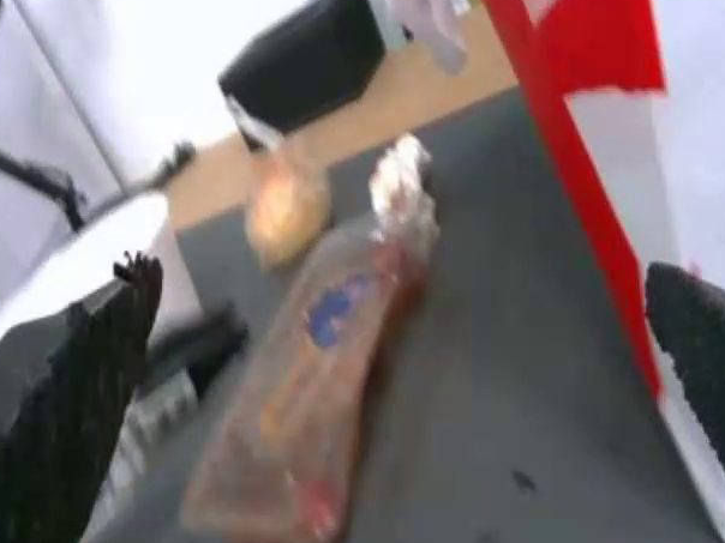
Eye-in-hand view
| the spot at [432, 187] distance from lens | 498 mm. |
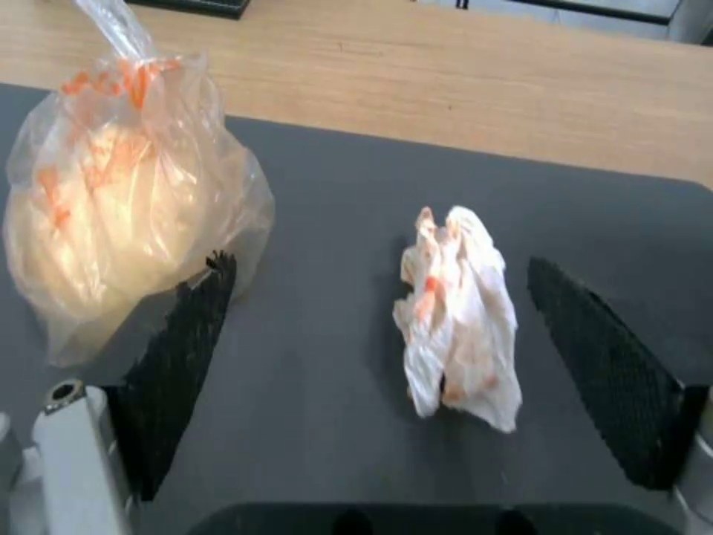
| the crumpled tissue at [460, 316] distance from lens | 120 mm. |
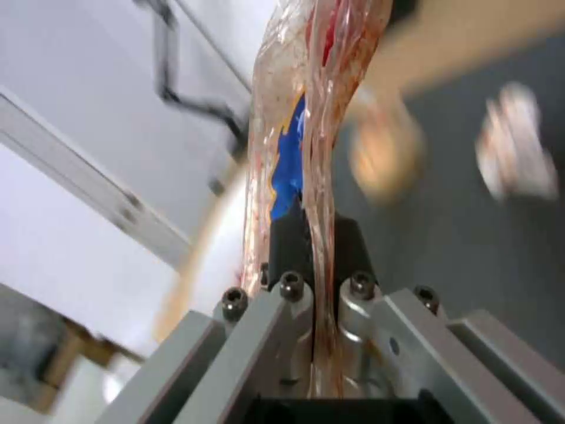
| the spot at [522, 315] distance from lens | 230 mm. |
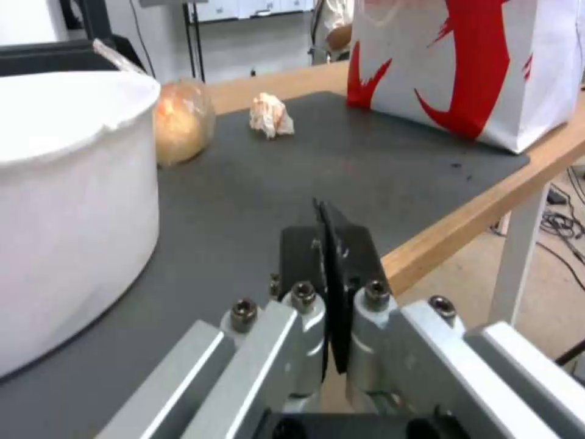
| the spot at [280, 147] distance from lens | 397 mm. |
